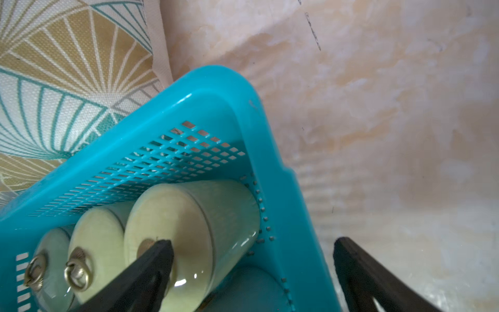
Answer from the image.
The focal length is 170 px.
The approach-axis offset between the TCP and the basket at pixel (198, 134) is 2.2 inches.
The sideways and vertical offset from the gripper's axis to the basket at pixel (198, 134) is 1.5 inches to the left and 1.7 inches up.
